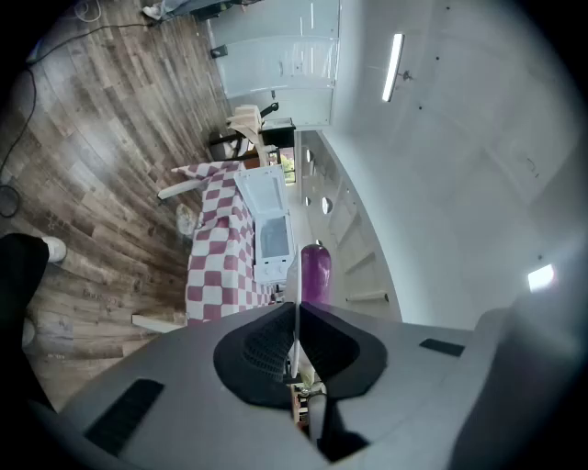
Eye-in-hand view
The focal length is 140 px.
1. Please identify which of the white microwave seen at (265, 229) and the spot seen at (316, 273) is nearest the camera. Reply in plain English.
The nearer one is the spot seen at (316, 273).
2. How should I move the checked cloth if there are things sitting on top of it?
Lift everything off the cloth first, then gather it up gently so nothing gets pulled over.
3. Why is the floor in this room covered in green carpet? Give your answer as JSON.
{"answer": "The floor isn't green carpet; it has brownish-grey wood-look planks."}
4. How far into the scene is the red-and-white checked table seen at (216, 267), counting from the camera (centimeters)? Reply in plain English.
Maybe 53.2 centimeters.
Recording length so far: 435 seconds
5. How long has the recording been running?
The recording has been running for 435 seconds.
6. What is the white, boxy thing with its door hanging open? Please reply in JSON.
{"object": "microwave"}
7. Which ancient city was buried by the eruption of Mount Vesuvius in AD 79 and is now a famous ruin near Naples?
Pompeii was buried by that eruption, as was nearby Herculaneum.
